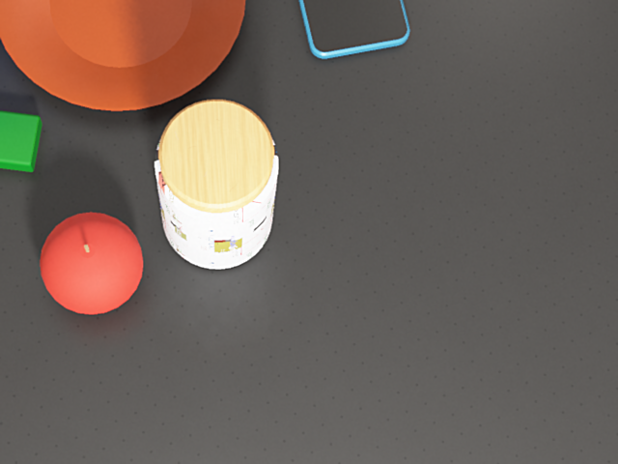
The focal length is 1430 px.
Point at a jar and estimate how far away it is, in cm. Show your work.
Location: (216, 183)
Endpoints: (157, 184), (275, 184)
Span in the image = 275 − 157 = 118 px
Real span ≈ 7.4 cm
Distance from the camera = focal length × real span / span in the image = 1430 × 7.4 / 118 = 89.7 cm
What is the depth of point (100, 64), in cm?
103.7
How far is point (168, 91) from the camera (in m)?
1.020
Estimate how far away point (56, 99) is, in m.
1.032
